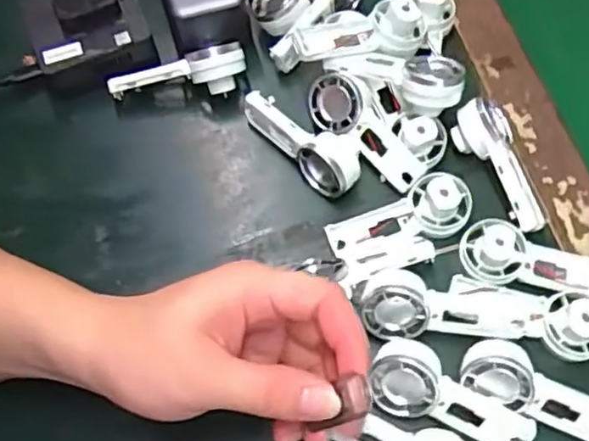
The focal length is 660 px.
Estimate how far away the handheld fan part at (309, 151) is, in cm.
43.5
